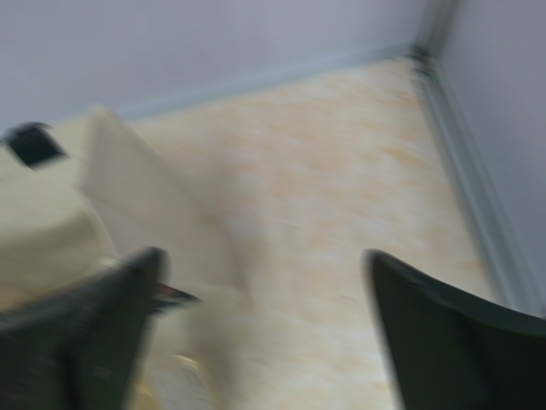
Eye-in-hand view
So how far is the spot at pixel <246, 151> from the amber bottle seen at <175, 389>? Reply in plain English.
33.0 cm
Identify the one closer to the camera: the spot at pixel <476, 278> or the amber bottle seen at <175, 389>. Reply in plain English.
Looks like the amber bottle seen at <175, 389>.
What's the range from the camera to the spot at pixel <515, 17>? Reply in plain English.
About 37.8 cm from the camera.
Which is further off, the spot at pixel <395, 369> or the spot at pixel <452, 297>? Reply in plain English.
The spot at pixel <395, 369>, I'd say.
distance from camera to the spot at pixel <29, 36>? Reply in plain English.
Depth: 45.5 cm.
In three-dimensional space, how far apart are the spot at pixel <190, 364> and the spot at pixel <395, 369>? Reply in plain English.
35.9 cm or so.
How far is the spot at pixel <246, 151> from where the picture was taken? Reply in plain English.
The camera is 52.5 cm from the spot at pixel <246, 151>.
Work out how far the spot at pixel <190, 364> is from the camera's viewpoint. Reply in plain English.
That's 41.5 cm.
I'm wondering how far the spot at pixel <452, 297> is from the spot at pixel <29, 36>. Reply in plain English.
About 57.8 cm, straight-line.
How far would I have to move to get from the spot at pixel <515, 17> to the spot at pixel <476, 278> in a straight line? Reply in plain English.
Close to 30.1 cm.
